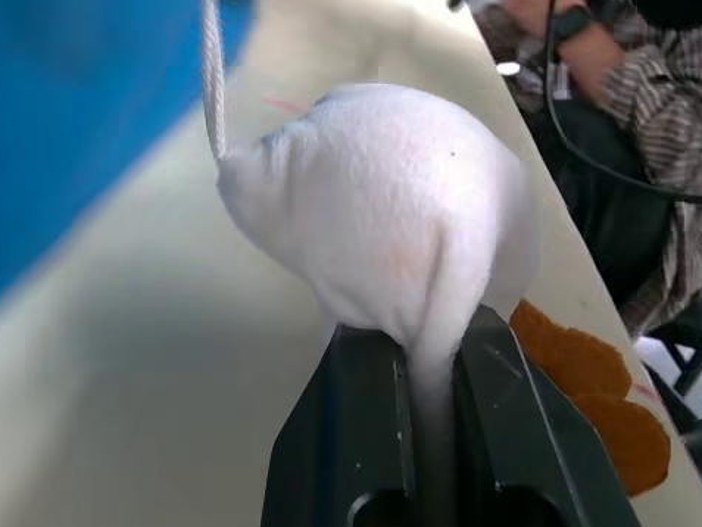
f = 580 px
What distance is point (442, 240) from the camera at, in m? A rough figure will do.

0.07m

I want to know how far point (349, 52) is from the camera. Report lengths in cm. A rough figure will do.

29cm

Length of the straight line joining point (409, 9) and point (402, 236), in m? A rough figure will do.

0.39m

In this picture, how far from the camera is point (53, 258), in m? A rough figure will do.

0.12m

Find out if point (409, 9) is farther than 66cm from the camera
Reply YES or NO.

NO

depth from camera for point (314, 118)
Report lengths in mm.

80mm

